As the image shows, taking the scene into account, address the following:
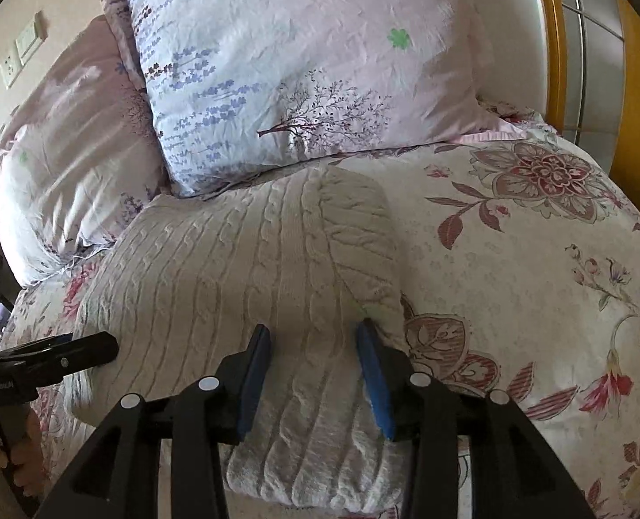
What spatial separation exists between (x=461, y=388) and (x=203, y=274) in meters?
0.15

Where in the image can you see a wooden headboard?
(554, 51)

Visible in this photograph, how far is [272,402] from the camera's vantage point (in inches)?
3.65

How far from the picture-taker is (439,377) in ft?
0.39

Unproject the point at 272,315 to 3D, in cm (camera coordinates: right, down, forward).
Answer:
(-2.2, 2.6, 12.2)

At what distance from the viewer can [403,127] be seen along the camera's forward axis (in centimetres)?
25.1

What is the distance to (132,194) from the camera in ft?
0.91

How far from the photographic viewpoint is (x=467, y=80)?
0.23 meters

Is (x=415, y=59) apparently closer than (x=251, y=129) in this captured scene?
Yes

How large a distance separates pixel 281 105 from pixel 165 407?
26.2 cm

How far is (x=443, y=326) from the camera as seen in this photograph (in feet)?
0.45

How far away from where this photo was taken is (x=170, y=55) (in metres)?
0.20

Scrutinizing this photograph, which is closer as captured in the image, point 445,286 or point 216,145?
point 445,286

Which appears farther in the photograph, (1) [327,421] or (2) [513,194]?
(2) [513,194]

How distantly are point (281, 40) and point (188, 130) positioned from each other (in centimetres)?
13.9

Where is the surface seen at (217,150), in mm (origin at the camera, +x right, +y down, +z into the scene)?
(-111, -119, 266)

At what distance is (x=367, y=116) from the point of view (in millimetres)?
242

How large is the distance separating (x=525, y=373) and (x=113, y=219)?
1.396 ft
